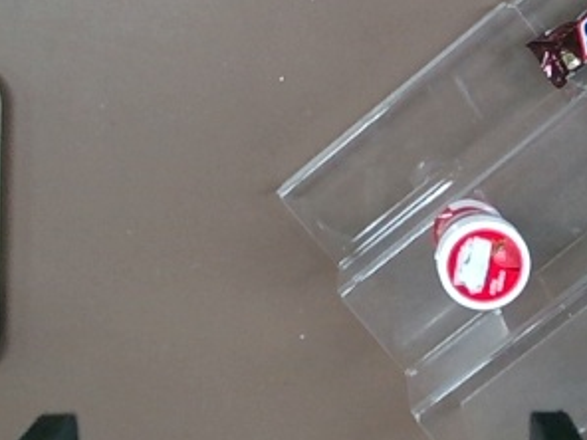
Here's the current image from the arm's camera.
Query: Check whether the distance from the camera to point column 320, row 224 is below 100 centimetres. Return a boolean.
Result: True
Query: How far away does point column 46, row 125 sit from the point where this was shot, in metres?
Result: 0.635 metres
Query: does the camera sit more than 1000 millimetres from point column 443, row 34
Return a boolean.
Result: False
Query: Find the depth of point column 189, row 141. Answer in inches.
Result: 24.5 inches
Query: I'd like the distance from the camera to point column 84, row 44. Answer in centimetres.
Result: 61.7 centimetres
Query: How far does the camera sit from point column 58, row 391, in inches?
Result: 26.8 inches
